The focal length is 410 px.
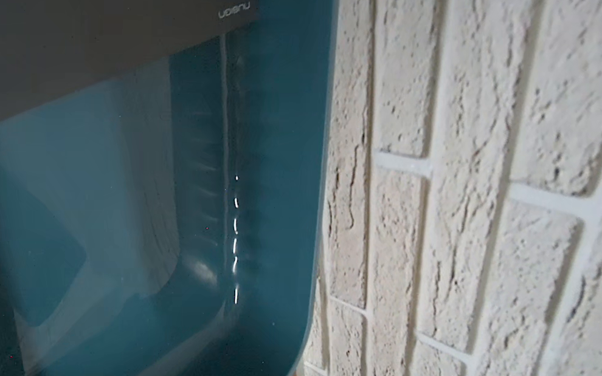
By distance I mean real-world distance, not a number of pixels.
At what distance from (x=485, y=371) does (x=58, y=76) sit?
15.95 inches

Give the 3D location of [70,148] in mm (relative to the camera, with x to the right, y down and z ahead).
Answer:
(-127, -20, 203)

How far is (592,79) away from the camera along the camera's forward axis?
275 millimetres

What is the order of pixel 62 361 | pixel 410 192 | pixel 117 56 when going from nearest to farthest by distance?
pixel 117 56 < pixel 62 361 < pixel 410 192

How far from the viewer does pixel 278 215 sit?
0.30 meters

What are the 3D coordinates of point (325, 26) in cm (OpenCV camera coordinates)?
(1.1, -8.5, 24.1)

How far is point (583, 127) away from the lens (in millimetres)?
289

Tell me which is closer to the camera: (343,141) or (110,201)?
(110,201)

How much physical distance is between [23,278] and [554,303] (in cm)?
35.6

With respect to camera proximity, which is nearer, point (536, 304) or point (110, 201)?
point (110, 201)

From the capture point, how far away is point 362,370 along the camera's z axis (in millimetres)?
507

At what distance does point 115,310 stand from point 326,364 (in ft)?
1.12

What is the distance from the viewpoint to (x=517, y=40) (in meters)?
0.28

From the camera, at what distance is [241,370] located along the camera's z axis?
0.32m

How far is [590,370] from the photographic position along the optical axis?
355 mm

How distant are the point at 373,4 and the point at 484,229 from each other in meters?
0.17

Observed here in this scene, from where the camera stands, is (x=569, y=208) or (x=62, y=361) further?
(x=569, y=208)

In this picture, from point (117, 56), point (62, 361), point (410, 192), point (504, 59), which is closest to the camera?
point (117, 56)

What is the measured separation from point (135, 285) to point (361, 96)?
0.22 m

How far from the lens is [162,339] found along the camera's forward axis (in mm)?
302

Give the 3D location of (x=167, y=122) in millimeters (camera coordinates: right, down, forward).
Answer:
(-88, -40, 255)

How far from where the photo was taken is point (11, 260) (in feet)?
0.62
